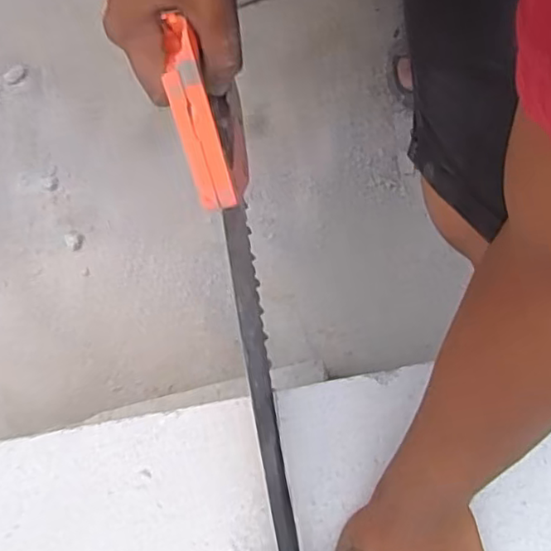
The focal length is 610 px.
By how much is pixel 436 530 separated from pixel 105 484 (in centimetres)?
21.0

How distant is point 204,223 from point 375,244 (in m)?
0.167

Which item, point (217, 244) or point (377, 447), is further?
point (217, 244)

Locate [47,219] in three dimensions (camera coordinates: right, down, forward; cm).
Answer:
(-21.3, -5.3, 64.1)

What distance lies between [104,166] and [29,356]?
0.197 metres

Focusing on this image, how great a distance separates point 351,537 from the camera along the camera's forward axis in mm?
355

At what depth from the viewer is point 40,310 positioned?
0.619 meters

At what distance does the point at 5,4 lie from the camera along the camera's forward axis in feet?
2.351

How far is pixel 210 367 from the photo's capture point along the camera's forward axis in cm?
58.2

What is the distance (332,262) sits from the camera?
58.9cm

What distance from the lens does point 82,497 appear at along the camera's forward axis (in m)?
0.409

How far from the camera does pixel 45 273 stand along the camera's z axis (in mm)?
629

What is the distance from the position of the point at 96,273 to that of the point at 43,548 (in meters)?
0.276

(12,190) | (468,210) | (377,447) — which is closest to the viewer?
(468,210)

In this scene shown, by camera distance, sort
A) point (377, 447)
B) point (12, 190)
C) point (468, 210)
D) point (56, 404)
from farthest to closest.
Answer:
point (12, 190), point (56, 404), point (377, 447), point (468, 210)

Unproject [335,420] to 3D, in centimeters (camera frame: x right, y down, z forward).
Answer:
(4.3, 9.6, 40.1)

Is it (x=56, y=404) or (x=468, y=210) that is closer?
(x=468, y=210)

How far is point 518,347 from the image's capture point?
217 mm

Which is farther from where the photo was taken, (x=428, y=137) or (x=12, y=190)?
(x=12, y=190)

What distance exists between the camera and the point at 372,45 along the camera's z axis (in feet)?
2.095

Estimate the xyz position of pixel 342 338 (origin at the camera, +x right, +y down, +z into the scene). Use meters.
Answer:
(0.067, 0.059, 0.569)

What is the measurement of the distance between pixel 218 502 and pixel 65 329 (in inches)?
10.97

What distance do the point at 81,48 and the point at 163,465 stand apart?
0.470 meters
